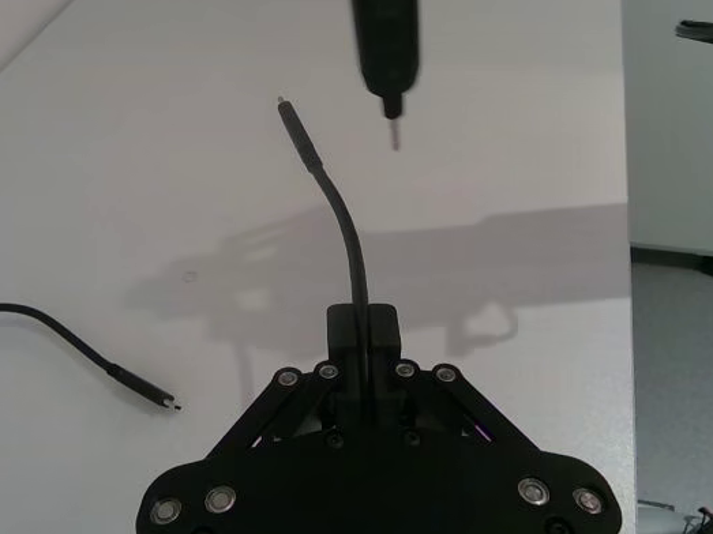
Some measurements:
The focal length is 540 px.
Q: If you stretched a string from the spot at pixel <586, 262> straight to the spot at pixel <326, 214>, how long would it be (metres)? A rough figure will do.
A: 0.15
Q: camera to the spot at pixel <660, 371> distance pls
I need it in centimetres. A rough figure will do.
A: 104
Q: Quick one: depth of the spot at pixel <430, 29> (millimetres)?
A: 445
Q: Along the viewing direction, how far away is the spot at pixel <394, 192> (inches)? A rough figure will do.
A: 13
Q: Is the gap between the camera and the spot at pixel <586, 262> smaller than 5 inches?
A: No
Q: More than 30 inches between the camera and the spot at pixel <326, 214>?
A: No
